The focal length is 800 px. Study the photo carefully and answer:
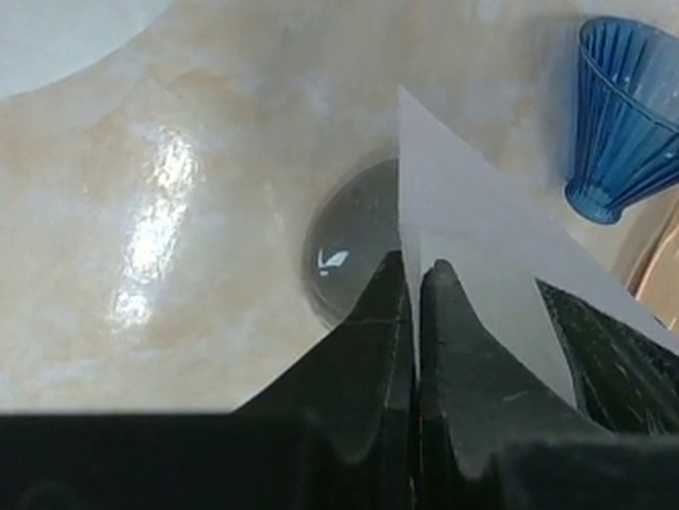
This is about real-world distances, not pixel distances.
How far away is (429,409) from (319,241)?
25.7 centimetres

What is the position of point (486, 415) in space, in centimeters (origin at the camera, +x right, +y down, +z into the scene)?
(1.4, 1.5, 7.8)

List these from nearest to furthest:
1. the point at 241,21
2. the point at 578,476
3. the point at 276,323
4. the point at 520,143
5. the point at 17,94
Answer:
the point at 578,476 < the point at 17,94 < the point at 241,21 < the point at 276,323 < the point at 520,143

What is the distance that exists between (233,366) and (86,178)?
106 mm

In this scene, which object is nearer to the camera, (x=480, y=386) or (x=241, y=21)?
(x=480, y=386)

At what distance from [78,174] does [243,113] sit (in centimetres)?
6.2

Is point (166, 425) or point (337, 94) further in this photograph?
point (337, 94)

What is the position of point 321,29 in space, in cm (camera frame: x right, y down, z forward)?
(-0.7, -8.5, 29.8)

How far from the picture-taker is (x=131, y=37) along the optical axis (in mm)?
267

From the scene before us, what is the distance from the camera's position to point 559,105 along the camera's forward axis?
37.1 cm

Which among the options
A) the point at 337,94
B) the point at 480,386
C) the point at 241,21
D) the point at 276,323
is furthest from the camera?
the point at 276,323

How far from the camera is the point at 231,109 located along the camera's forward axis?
29.5 cm

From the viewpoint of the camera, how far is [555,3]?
0.34 m

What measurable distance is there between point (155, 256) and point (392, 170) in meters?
0.10

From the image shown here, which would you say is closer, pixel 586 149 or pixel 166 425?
pixel 166 425

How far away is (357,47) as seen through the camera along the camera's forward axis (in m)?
0.31

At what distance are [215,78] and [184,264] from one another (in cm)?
7.3

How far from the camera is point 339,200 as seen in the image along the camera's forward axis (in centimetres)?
33.4

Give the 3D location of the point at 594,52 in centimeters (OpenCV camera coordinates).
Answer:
(11.9, -9.5, 35.7)

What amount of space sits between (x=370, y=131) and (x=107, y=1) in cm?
11.7

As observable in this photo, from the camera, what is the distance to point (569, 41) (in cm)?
35.8

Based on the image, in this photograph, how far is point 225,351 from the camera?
341mm

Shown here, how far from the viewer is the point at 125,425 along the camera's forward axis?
36mm
